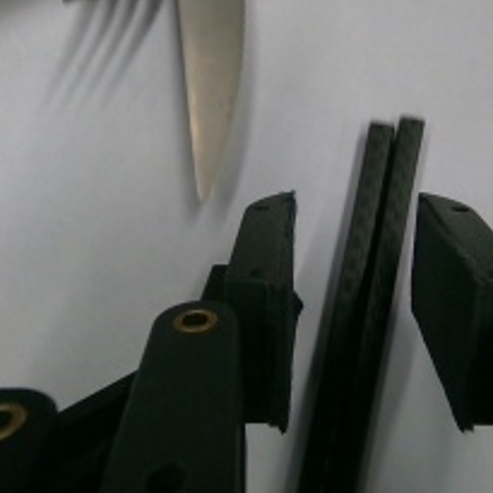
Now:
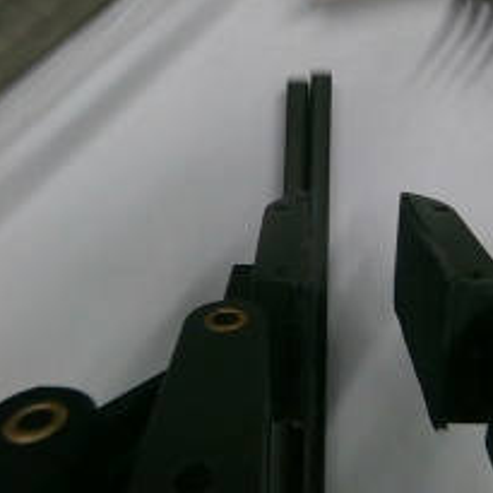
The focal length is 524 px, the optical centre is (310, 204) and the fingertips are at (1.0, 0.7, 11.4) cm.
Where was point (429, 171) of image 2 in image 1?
[81, 208]
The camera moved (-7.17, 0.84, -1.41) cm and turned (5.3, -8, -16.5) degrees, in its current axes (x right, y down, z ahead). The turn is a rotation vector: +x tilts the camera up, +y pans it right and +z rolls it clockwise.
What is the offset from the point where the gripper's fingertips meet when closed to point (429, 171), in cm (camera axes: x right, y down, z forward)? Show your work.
In image 1: (81, 208)
Lens distortion: small
Without the rotation = (81, 208) rotated by (-5.3, 8, 16.5) degrees = (164, 203)
Shift in x = 164 - 429 = -265 px
Pixels from centre = 164 - 310 = -146 px
Depth = (focal length · move right - pixels from centre · move ahead) / shift = (524 · (-7.17) - (-146) · (-1.41)) / (-265) = (-3757.08 - 205.86) / (-265) = -3962.94 / (-265) = 15.0 cm
Right of the camera = (x - centre x) · depth / focal length = (429 - 310) · 15.0 / 524 = 3.4 cm
Down from the camera = (y - centre y) · depth / focal length = (171 - 204) · 15.0 / 524 = -0.9 cm
From the fingertips = (right, down, depth) - fingertips = (3.4, -0.9, 15.0) - (1.0, 0.7, 11.4) = (2.4, -1.6, 3.6) cm
Between the fingers? no
